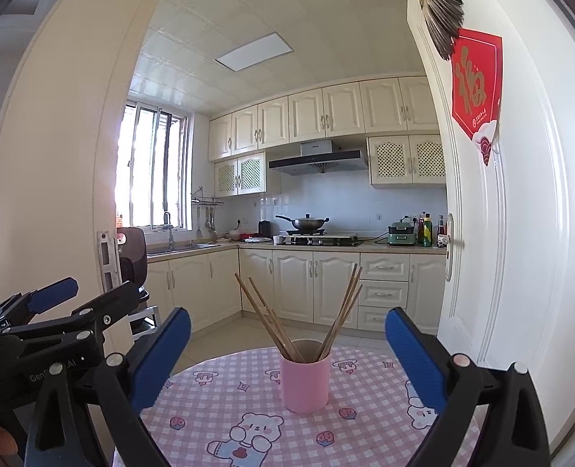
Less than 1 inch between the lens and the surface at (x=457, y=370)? No
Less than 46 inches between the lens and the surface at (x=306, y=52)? No
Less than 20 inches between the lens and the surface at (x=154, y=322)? No
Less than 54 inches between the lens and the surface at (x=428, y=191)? No
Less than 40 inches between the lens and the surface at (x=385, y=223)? No
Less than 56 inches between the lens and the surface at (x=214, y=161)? No
